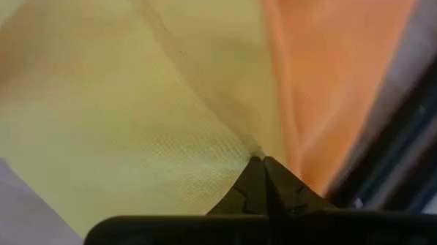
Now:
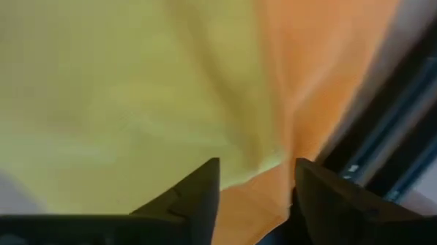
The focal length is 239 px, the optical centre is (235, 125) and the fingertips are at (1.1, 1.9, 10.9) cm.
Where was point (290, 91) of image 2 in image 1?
[301, 137]
